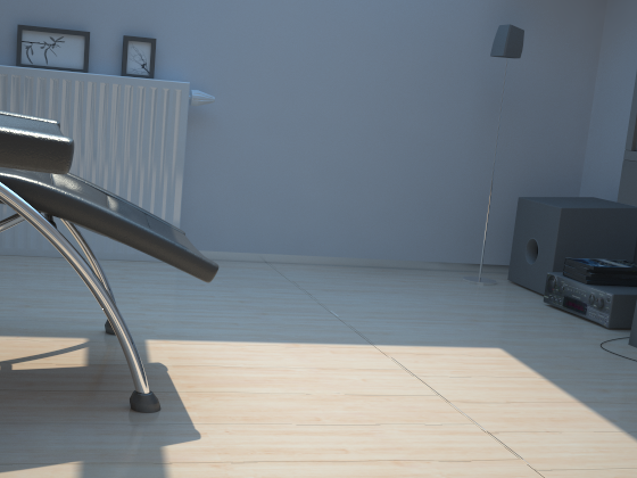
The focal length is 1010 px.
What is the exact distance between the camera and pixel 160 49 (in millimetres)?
4479

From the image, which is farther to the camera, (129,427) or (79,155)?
(79,155)

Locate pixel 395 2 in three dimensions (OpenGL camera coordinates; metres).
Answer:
(0.35, 1.09, -4.75)

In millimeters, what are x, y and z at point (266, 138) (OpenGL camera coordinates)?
(-240, 463, -4678)

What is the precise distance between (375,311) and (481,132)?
1.47 m

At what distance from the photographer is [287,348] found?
316 cm

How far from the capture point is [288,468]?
2.13m

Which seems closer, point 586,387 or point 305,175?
point 586,387

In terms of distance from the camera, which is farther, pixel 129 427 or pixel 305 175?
pixel 305 175

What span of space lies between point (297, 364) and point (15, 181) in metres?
1.06

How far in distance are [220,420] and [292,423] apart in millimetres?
177

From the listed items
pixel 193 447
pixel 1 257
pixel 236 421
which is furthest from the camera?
pixel 1 257

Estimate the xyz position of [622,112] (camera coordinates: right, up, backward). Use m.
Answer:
(1.44, 0.60, -4.86)

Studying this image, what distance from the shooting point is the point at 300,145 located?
4729 mm

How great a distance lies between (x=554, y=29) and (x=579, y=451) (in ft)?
9.93

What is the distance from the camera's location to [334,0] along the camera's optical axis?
467cm

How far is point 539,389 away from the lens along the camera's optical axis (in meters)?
2.96

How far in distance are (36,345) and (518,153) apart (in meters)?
2.89

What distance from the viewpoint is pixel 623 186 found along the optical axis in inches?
151

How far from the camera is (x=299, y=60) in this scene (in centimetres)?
466

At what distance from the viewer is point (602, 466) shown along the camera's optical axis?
2.35 metres

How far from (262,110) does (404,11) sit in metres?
0.81

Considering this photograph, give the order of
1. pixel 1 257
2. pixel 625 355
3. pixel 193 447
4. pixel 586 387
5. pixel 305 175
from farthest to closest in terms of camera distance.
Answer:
pixel 305 175
pixel 1 257
pixel 625 355
pixel 586 387
pixel 193 447
